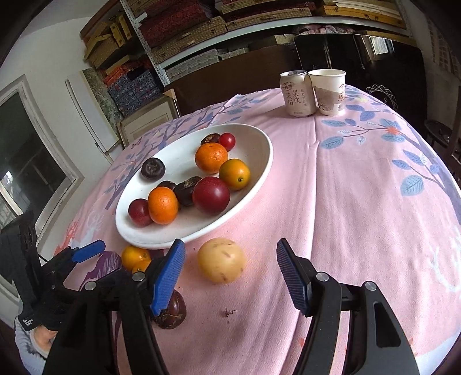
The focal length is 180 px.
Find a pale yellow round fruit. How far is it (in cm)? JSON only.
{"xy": [221, 258], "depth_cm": 13.6}
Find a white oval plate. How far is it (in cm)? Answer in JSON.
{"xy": [253, 146], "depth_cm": 26.2}
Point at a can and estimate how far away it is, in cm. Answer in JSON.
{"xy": [295, 82], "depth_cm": 26.0}
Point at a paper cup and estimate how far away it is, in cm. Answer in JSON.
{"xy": [328, 82], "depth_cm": 22.2}
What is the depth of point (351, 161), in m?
0.18
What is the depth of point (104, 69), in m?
0.98
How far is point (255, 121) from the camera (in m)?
0.36
